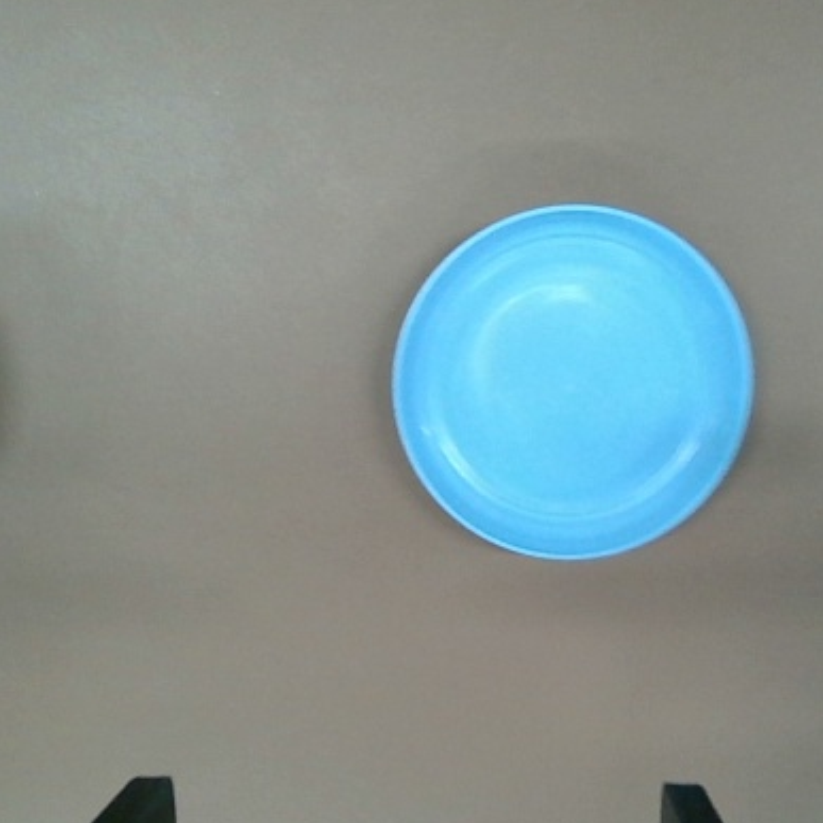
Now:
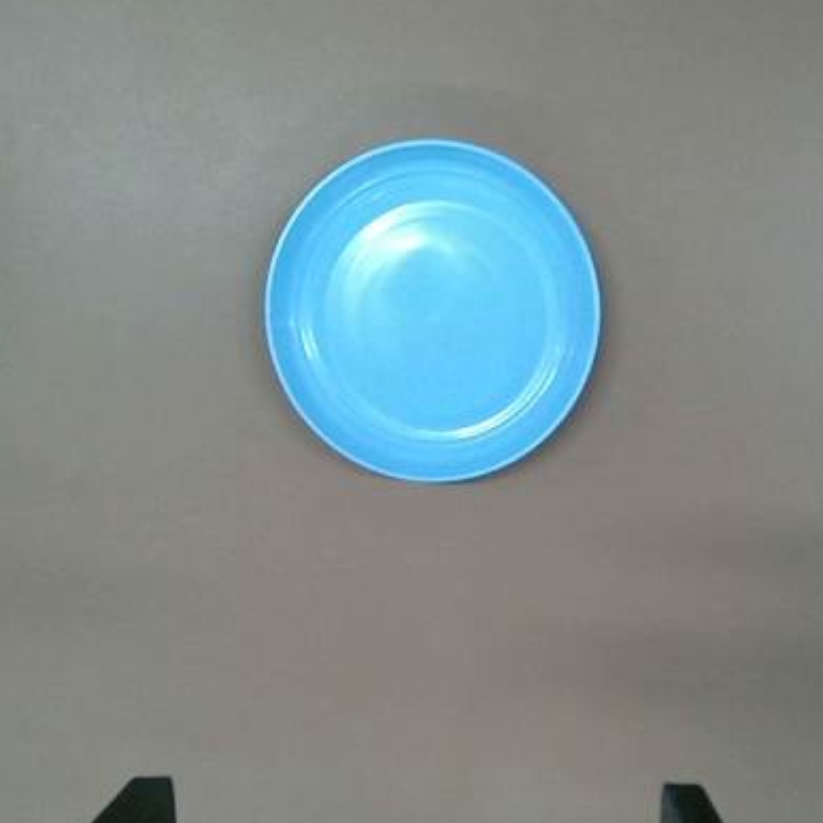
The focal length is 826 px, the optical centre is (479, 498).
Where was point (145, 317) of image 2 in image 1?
[264, 416]
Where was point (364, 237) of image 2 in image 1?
[488, 310]
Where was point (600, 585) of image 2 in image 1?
[759, 643]
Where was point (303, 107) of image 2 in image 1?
[411, 182]
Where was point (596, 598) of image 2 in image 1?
[755, 656]
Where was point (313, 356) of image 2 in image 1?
[443, 438]
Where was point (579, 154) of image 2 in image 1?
[711, 200]
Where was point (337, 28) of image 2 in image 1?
[441, 95]
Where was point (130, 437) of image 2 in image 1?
[259, 538]
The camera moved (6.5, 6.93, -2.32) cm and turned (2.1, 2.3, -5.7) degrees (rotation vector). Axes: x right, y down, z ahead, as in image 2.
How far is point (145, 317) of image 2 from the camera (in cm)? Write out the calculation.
Same point in image 1: (264, 416)
Lens distortion: small
With the camera's turn undone = (264, 416) rotated by (-2.1, -2.3, 5.7) degrees = (237, 423)
Disparity in y = 423 − 317 = 106 px
Pixels from centre = 423 − 498 = -75 px
Depth = (focal length × move down − pixels from centre × move ahead) / disparity = (826 × 6.93 − (-75) × (-2.32)) / 106 = (5724.18 − 174) / 106 = 5550.18 / 106 = 52.4 cm
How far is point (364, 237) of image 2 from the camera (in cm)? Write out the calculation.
Same point in image 1: (488, 310)
Lens distortion: small
With the camera's turn undone = (488, 310) rotated by (-2.1, -2.3, 5.7) degrees = (472, 342)
Disparity in x = 472 − 364 = 108 px
Pixels from centre = 472 − 479 = -7 px
Depth = (focal length × move right − pixels from centre × move ahead) / disparity = (826 × 6.5 − (-7) × (-2.32)) / 108 = (5369 − 16.24) / 108 = 5352.76 / 108 = 49.6 cm
